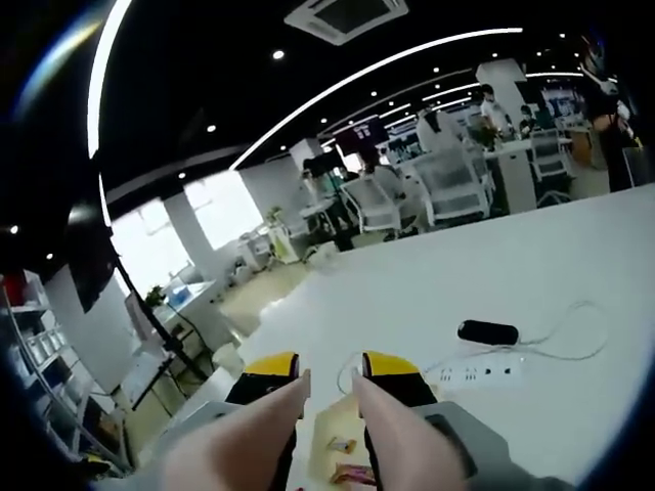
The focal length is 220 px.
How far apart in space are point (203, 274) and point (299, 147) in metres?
4.15

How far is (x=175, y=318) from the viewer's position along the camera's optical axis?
1.54 metres

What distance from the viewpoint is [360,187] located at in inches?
73.49

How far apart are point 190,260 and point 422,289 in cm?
470.4

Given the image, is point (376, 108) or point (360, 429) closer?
point (360, 429)

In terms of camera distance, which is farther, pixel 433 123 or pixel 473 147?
pixel 473 147

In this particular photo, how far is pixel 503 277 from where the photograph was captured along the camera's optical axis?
371 mm

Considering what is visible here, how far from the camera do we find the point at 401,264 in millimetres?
659

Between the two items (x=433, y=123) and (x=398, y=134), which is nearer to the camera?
(x=433, y=123)

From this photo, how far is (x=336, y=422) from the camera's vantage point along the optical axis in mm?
264

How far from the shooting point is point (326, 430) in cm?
25.3

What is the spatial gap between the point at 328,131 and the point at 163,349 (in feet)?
20.21

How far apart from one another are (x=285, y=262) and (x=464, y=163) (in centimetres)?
347.5

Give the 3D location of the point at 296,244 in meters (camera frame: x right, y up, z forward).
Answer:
(-0.613, 0.152, 3.807)

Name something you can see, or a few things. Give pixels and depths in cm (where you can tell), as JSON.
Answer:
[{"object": "tray", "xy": [330, 412], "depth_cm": 27.5}, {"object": "white power strip", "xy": [479, 371], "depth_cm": 23.6}, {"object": "purple candy", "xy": [354, 472]}]

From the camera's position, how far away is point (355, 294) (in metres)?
0.63

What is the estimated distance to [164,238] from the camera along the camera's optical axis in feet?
11.59

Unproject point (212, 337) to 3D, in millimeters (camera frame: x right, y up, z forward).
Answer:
(-1273, -898, 1955)
